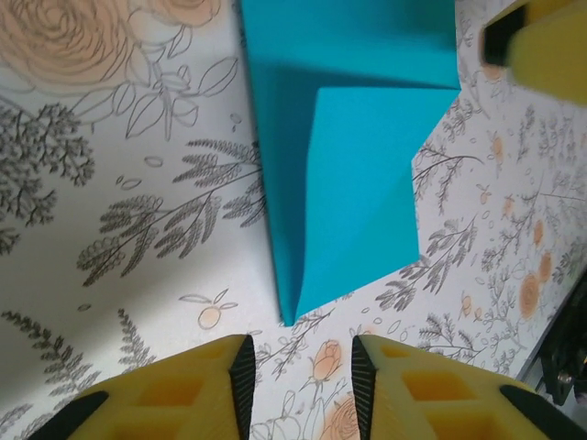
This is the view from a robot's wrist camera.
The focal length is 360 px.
Does the camera see the spot at pixel (358, 70) from a shorter distance than the spot at pixel (531, 54)?
Answer: No
How far is the spot at pixel (321, 77) from where the picture was taken?
Answer: 14.6 centimetres.
The spot at pixel (318, 423) is how far from the camera?
Answer: Roughly 16.5 centimetres from the viewpoint.
Depth of the spot at pixel (548, 69) from the viewer?
Answer: I'd say 9.9 centimetres.
Give the depth of the spot at pixel (59, 370) relative to the camera.
Answer: It's about 10.2 centimetres away.
Work out how far the spot at pixel (548, 69) is from the spot at pixel (318, 423).
Answer: It's about 16.3 centimetres.
